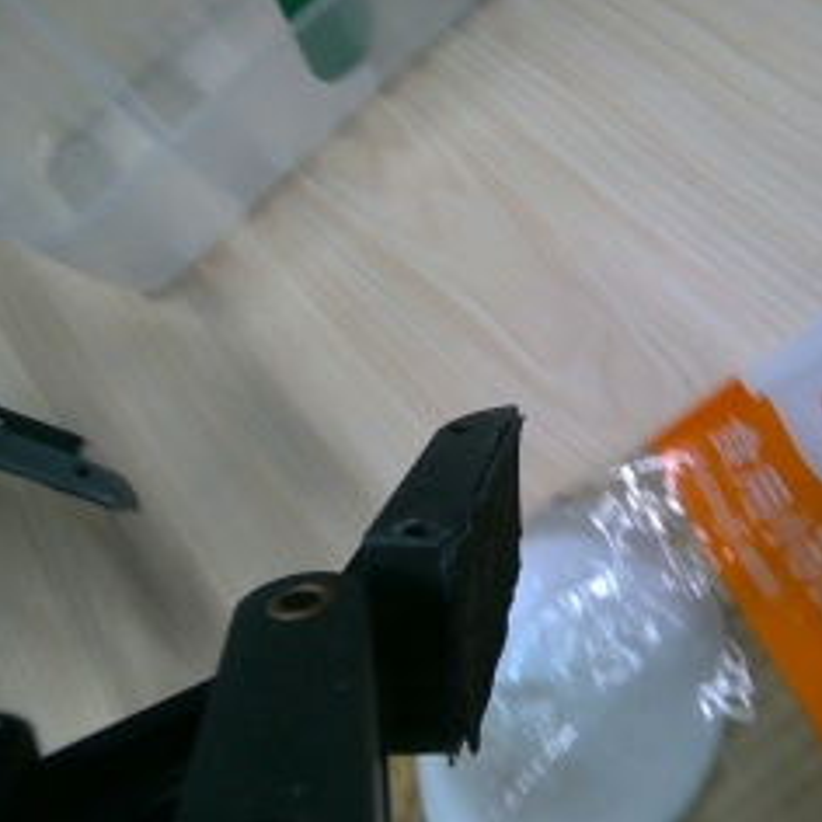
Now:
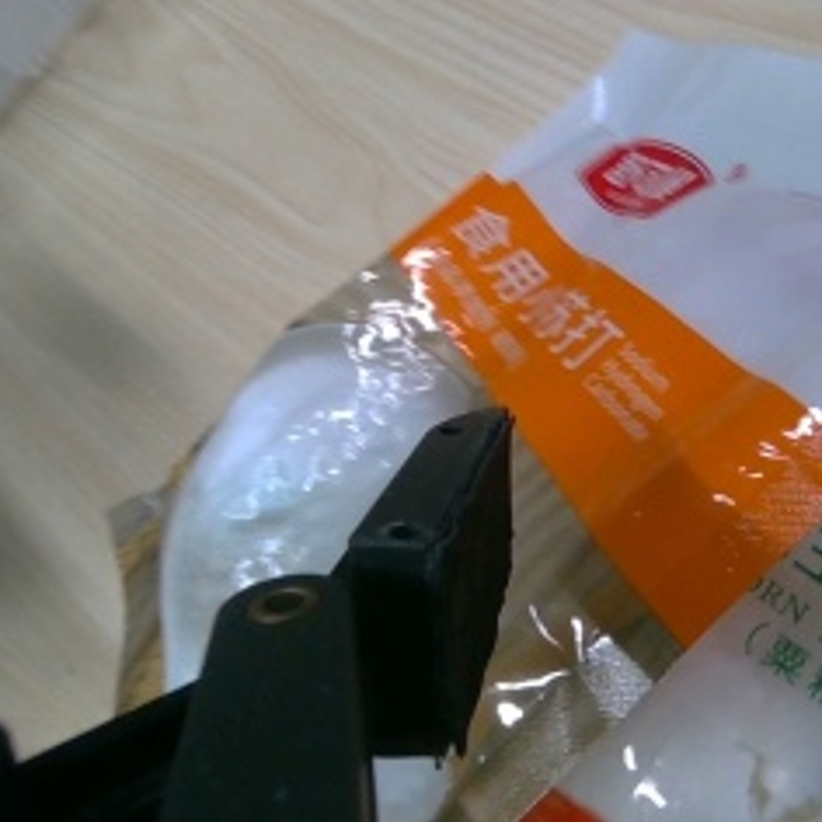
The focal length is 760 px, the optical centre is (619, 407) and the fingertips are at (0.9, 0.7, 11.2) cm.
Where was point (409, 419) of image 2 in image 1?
[659, 618]
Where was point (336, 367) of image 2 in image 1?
[594, 551]
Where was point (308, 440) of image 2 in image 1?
[565, 619]
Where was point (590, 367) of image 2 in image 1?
out of view
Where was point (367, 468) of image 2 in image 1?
[616, 654]
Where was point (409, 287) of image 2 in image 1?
[665, 485]
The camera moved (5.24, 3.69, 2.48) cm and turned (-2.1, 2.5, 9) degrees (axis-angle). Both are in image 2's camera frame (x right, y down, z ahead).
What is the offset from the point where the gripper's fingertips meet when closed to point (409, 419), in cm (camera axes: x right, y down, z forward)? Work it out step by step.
In image 1: (659, 618)
Lens distortion: small
With the camera's turn undone = (659, 618) rotated by (2.1, -2.5, -9) degrees = (656, 582)
Shift in x = 656 - 409 = 247 px
Pixels from centre = 656 - 619 = 37 px
Depth = (focal length · move right - pixels from centre · move ahead) / shift = (760 · 5.24 - 37 · 2.48) / 247 = (3982.4 - 91.76) / 247 = 3890.64 / 247 = 15.8 cm
Right of the camera = (x - centre x) · depth / focal length = (409 - 619) · 15.8 / 760 = -4.4 cm
Down from the camera = (y - centre y) · depth / focal length = (419 - 407) · 15.8 / 760 = 0.2 cm
Offset = (right, down, depth) - fingertips = (-4.4, 0.2, 15.8) - (0.9, 0.7, 11.2) = (-5.3, -0.5, 4.6) cm
Would the fingertips close on that exact spot? no
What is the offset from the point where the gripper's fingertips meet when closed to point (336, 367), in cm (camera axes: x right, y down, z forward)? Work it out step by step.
In image 1: (594, 551)
Lens distortion: small
With the camera's turn undone = (594, 551) rotated by (2.1, -2.5, -9) degrees = (582, 527)
Shift in x = 582 - 336 = 246 px
Pixels from centre = 582 - 619 = -37 px
Depth = (focal length · move right - pixels from centre · move ahead) / shift = (760 · 5.24 - (-37) · 2.48) / 246 = (3982.4 - (-91.76)) / 246 = 4074.16 / 246 = 16.6 cm
Right of the camera = (x - centre x) · depth / focal length = (336 - 619) · 16.6 / 760 = -6.2 cm
Down from the camera = (y - centre y) · depth / focal length = (367 - 407) · 16.6 / 760 = -0.9 cm
Offset = (right, down, depth) - fingertips = (-6.2, -0.9, 16.6) - (0.9, 0.7, 11.2) = (-7.1, -1.6, 5.4) cm
Would the fingertips close on that exact spot? no
